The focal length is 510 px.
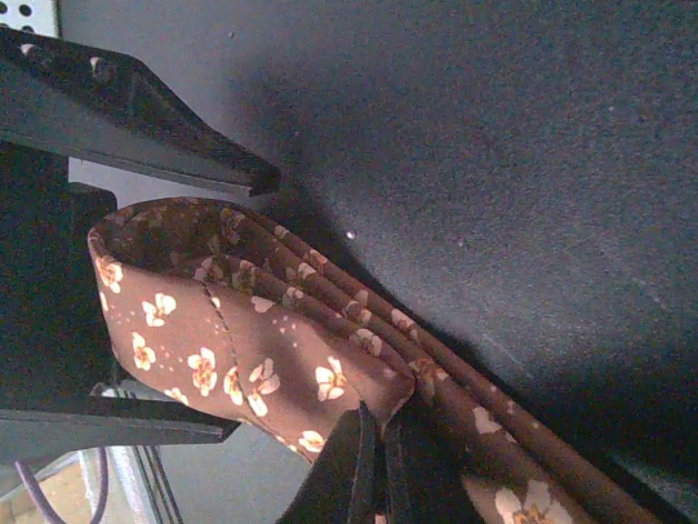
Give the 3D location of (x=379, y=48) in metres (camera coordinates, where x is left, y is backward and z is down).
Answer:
(-0.006, -0.094, -0.040)

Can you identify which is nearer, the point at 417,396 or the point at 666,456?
the point at 666,456

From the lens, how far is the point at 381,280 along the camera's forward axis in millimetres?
104

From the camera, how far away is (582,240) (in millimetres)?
66

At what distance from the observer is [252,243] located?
13.1 cm

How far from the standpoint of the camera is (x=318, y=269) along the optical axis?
0.12 metres

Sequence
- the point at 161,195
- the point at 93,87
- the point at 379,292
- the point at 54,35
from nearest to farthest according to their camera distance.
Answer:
1. the point at 379,292
2. the point at 93,87
3. the point at 161,195
4. the point at 54,35

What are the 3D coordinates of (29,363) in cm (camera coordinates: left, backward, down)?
(8.9, -14.3, 2.8)

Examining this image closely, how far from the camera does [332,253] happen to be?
4.64 inches

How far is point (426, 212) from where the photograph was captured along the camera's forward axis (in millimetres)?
90

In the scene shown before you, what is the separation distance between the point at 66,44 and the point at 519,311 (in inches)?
5.43

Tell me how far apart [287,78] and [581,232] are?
85mm

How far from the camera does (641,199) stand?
0.192 ft

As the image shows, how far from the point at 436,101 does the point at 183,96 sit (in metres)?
0.13

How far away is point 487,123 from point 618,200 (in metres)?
0.02

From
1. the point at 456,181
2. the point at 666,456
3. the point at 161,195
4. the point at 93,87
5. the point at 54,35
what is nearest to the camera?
the point at 666,456

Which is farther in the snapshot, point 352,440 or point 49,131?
point 49,131

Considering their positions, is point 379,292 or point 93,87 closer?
point 379,292

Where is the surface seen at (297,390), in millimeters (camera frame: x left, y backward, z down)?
(10, -101, 26)

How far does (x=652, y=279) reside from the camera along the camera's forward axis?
0.06 meters

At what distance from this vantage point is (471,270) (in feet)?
0.27
